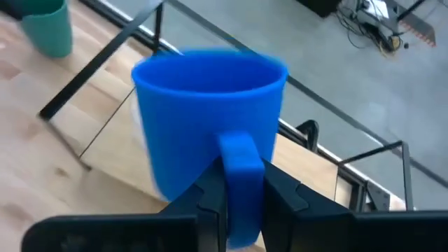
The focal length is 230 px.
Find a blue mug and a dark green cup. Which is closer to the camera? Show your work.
Blue mug: at (192, 103), depth ≈ 9.7 cm
Dark green cup: at (45, 20), depth ≈ 32.5 cm
Depths: 9.7 < 32.5
Answer: blue mug
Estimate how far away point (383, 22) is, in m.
2.525
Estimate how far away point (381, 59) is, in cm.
248.7
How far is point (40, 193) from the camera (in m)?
0.316
